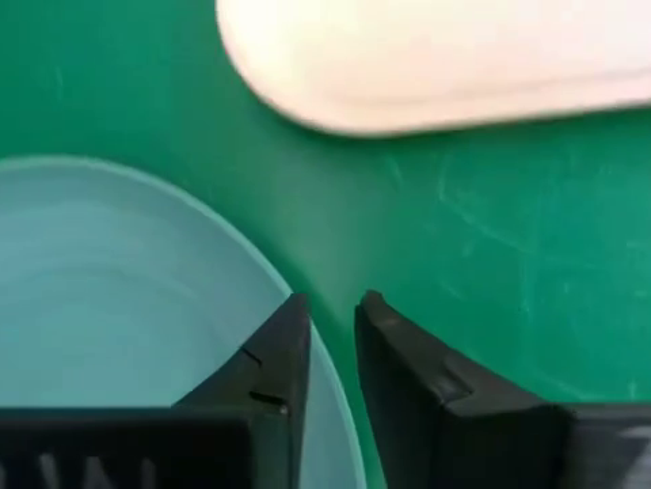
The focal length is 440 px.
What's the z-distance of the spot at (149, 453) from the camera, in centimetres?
3.4
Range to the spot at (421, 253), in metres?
0.166
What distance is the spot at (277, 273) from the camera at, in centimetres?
16.9
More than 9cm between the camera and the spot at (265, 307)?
Yep
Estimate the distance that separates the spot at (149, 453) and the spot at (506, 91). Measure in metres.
0.177
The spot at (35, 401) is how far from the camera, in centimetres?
18.5
